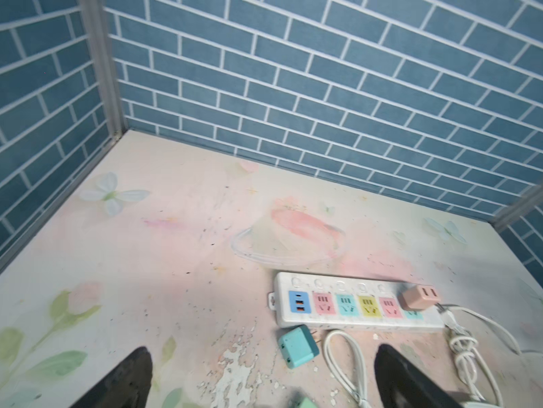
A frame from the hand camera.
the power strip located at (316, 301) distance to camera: 0.371 m
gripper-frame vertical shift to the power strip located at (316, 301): 0.192 m down
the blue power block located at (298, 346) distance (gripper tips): 0.263 m
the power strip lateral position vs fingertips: 0.088 m to the right
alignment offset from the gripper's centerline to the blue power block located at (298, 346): 0.051 m to the right / 0.210 m down
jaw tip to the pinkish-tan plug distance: 0.382 m
